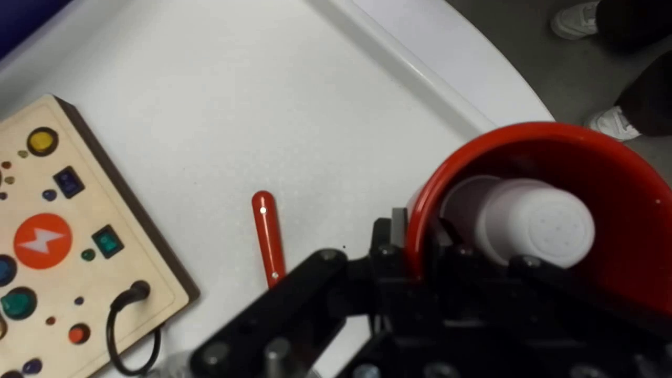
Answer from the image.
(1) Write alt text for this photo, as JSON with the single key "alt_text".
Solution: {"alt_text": "View from a robot gripper at the rim of a red container with white cups inside, over a white tray with a red-handled item and a board of colourful pieces."}
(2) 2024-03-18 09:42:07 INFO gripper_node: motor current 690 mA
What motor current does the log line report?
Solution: The log line reports a motor current of 690 mA.
(3) ok so the point at (629,221) and the red-handled utensil at (268,231), which one is further away from the camera in this shot
Solution: the red-handled utensil
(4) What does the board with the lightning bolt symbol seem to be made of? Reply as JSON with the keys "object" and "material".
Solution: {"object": "board with lightning bolt symbol", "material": "wood"}
(5) Not the pixel distance, the real one: how far is the red-handled utensil at (268,231) from the point at (629,221)? Answer in inches. No need to be exact.
Solution: 9 inches
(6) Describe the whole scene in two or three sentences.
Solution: A black gripper is holding or touching the rim of a red container with white cups inside, above a white tray. A thin red-handled item lies on the tray, and to the left is a pale board with colourful pieces and a lightning bolt symbol. Someone's shoes can be seen on the floor in the top right.
